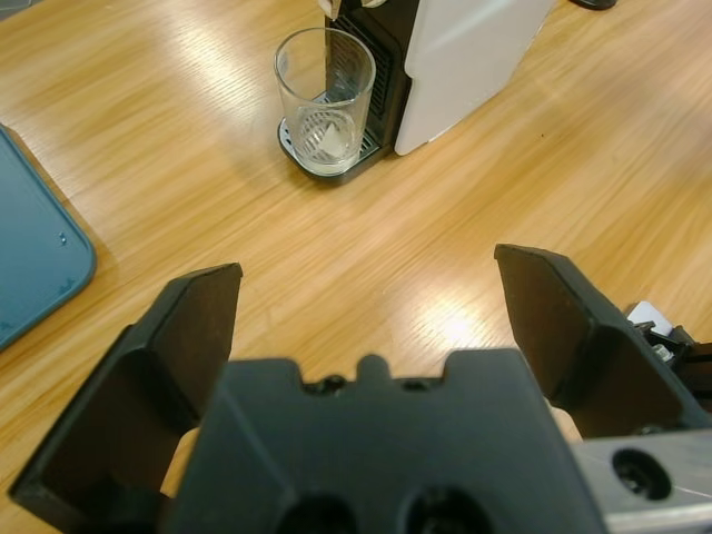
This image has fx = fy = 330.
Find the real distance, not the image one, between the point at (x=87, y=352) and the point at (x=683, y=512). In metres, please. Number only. 0.347
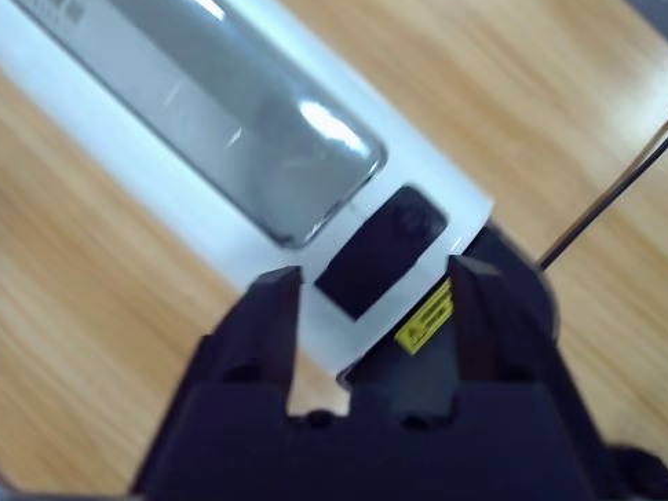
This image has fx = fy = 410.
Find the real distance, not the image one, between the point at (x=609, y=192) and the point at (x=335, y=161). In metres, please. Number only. 0.330
